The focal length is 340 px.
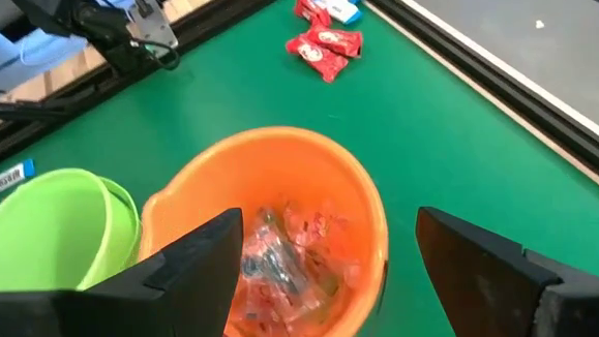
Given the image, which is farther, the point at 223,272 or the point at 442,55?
the point at 442,55

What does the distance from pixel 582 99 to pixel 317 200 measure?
4.822 ft

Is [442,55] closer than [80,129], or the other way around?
[442,55]

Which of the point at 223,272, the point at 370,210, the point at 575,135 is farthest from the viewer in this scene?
the point at 575,135

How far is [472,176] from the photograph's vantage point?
0.338 metres

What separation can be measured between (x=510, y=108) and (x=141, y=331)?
16.20 inches

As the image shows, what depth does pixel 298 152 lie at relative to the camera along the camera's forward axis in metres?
0.257

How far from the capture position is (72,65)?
2.041 feet

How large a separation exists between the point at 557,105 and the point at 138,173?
1.645 feet

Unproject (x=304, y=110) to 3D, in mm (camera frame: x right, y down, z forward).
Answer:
(7, -75, 433)

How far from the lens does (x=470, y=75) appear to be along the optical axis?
394 millimetres

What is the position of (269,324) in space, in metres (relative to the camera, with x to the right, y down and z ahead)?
(-0.022, 0.117, 0.253)

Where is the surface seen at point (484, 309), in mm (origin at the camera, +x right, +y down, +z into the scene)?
(41, 31, 74)

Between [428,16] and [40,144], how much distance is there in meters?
0.615

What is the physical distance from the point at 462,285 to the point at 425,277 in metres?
0.245

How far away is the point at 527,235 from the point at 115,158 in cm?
50.5

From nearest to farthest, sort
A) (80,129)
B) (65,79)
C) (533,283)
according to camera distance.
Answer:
(533,283) → (80,129) → (65,79)

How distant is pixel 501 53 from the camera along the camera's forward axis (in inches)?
57.07

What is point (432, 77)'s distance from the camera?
408 mm

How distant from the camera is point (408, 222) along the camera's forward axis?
1.088ft

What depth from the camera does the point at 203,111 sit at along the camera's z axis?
0.479 meters

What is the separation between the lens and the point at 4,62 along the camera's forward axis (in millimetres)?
698
